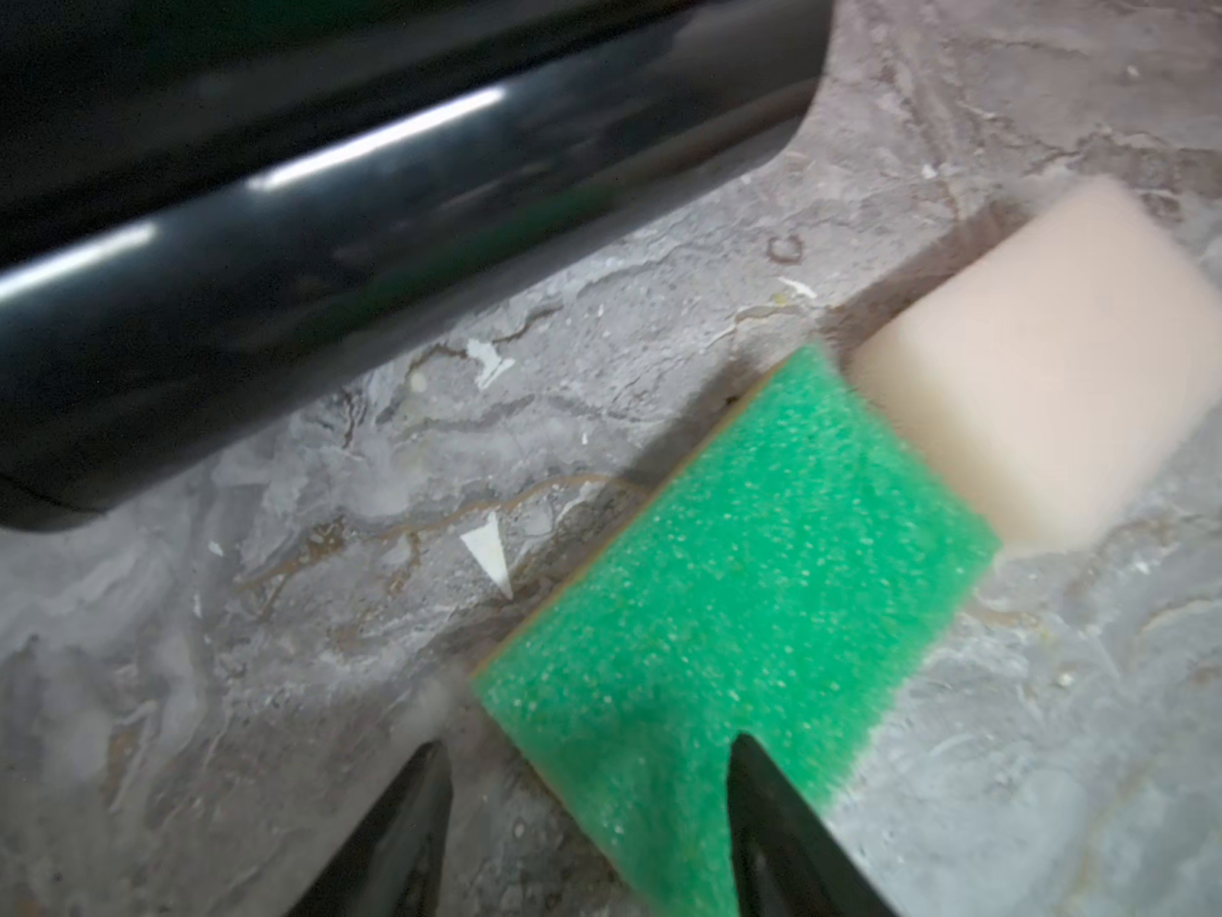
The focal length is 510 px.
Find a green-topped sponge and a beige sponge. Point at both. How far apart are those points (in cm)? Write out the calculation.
Green-topped sponge: pixel (754, 616), depth ≈ 11.3 cm
Beige sponge: pixel (1050, 374), depth ≈ 13.8 cm
Difference across the image ≈ 10.4 cm
Depth difference = 13.8 − 11.3 = 2.5 cm
Distance = √(difference across the image² + depth difference²) = √(10.4² + 2.5²) = 10.7 cm
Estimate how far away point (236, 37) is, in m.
0.07
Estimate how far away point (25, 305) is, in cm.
6.8
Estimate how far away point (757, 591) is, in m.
0.11
